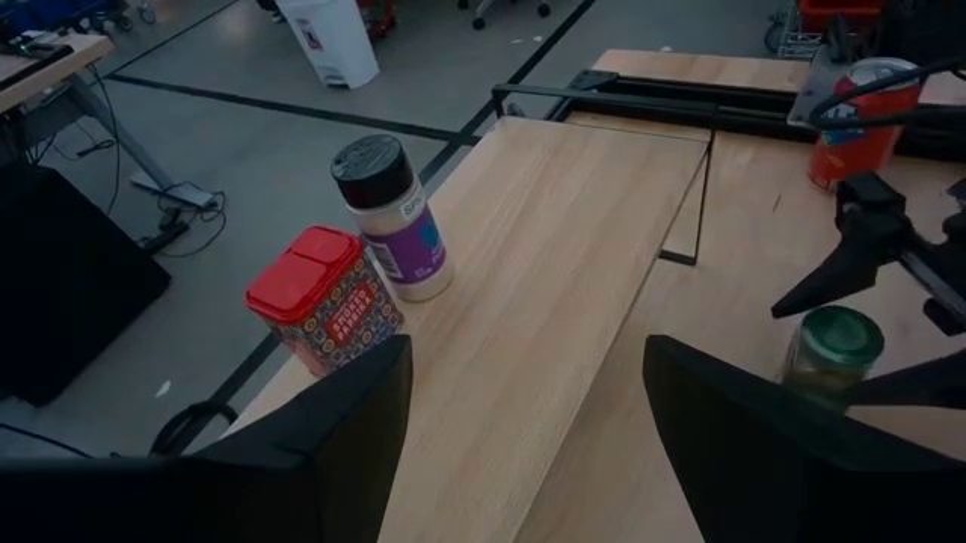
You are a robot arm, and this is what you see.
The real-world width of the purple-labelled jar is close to 46 millimetres.
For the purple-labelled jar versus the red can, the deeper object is the red can.
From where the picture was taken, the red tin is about 274 millimetres away.
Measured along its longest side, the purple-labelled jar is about 116 millimetres.
